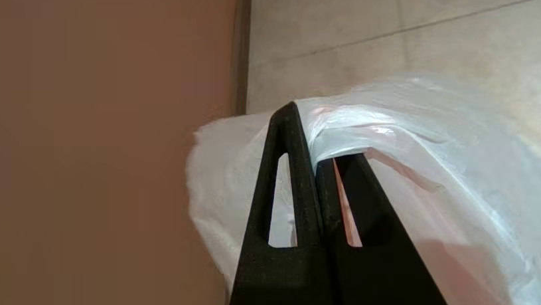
The spot at (18, 32) and the spot at (134, 91): which one is nearer to the camera?
Answer: the spot at (18, 32)
Is it the spot at (141, 230) or the spot at (479, 60) that's farther from the camera?
Answer: the spot at (479, 60)
Between the spot at (106, 113) and the spot at (134, 91), what's the distance?
Answer: about 6.4 cm
So how far is the spot at (140, 103) from the spot at (18, 32)?
Answer: about 18.1 cm
Along the viewing direction, how far away is the spot at (140, 103)?
Answer: about 55.7 cm
